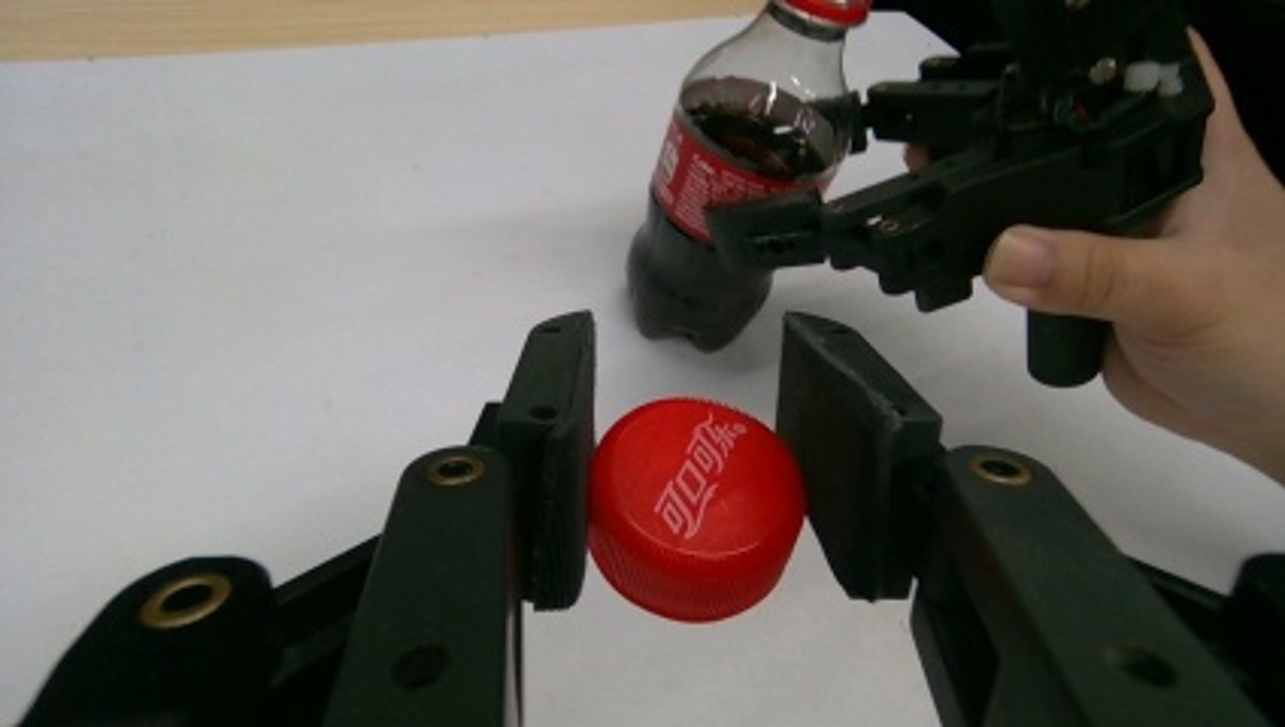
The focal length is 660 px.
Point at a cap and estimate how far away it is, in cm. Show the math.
Position in the image: (695, 507)
Endpoints: (697, 398), (697, 622)
Size in the image = 622 − 398 = 224 px
Actual size ≈ 3.2 cm
Distance = focal length × actual size / size in the image = 660 × 3.2 / 224 = 9.4 cm
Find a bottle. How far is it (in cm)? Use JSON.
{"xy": [740, 189], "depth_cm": 22.3}
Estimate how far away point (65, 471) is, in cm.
19.8
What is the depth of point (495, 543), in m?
0.063
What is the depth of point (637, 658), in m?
0.207
